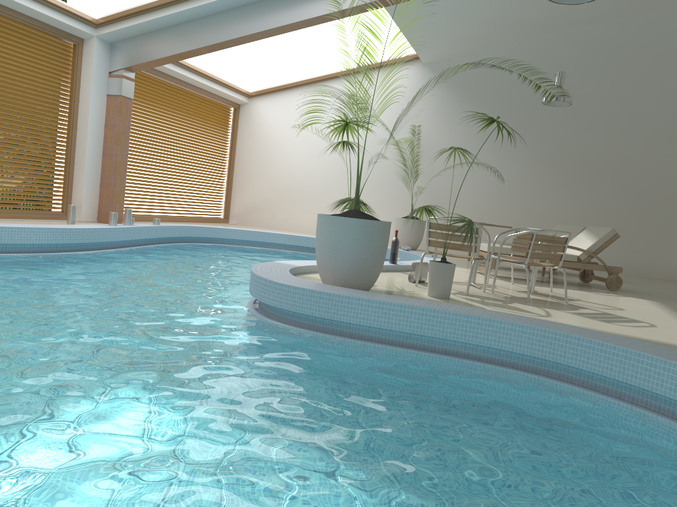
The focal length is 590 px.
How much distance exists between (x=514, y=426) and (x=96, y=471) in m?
1.92

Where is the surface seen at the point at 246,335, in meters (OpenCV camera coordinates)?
(-0.66, 0.59, 4.17)

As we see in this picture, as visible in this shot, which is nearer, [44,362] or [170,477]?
[170,477]

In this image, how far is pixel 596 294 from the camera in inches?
289

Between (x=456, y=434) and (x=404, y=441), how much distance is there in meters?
0.30

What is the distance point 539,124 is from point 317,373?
417 inches

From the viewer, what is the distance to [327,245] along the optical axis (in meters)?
4.97

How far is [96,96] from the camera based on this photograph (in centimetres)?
977

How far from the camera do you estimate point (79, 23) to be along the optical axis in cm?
923

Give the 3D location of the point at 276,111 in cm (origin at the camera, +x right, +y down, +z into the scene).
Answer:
(-153, -348, 1440)

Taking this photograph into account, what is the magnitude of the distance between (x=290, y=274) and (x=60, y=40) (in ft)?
22.9

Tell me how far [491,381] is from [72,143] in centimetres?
848

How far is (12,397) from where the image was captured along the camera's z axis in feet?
8.39

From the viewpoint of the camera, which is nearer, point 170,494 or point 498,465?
point 170,494

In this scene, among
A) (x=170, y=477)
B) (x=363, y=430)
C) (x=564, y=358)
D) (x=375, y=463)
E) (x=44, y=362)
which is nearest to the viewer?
(x=170, y=477)

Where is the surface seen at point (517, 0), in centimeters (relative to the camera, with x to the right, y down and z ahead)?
(314, -442, 1025)

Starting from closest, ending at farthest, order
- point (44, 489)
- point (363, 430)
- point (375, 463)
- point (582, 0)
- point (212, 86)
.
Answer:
point (44, 489)
point (375, 463)
point (363, 430)
point (582, 0)
point (212, 86)

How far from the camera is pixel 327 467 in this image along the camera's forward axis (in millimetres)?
2210

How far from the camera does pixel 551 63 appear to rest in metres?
12.3

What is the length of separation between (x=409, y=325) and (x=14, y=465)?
2.80 m

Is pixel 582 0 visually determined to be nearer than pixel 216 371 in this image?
No

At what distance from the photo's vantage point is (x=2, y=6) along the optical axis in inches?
322

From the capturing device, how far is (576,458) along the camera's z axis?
8.44ft
